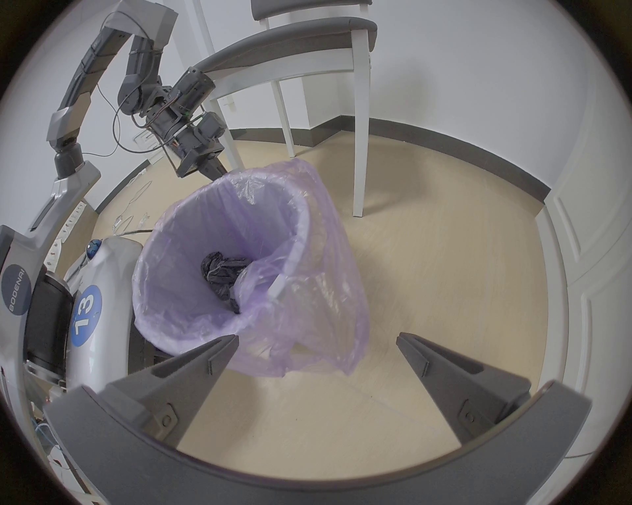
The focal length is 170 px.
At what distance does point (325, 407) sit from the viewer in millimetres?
235

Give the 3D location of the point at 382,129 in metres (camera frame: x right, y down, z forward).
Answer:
(0.348, -0.644, 0.733)

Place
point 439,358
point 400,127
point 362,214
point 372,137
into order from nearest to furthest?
1. point 439,358
2. point 362,214
3. point 400,127
4. point 372,137

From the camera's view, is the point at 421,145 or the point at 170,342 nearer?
the point at 170,342

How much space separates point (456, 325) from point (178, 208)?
0.543 m

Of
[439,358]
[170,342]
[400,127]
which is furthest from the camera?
[400,127]

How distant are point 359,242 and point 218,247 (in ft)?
1.033

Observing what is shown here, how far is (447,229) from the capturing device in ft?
1.318

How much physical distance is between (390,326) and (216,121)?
0.465m

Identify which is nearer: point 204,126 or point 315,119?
point 204,126

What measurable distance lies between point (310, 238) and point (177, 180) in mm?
1247

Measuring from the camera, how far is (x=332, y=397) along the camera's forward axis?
245 millimetres

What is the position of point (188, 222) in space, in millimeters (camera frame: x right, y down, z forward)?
(-192, -47, 220)

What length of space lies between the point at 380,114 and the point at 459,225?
2.240ft

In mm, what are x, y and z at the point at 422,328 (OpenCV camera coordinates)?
(211, 148, 286)

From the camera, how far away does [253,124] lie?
0.863 meters

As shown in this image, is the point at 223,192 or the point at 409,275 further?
the point at 409,275

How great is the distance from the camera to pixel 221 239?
0.263 metres

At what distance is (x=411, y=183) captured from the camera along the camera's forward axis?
52.5 cm

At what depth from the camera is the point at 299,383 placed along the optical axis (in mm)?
265

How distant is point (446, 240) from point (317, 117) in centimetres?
77.2

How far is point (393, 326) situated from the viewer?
0.981 ft

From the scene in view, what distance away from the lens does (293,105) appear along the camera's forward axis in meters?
0.636
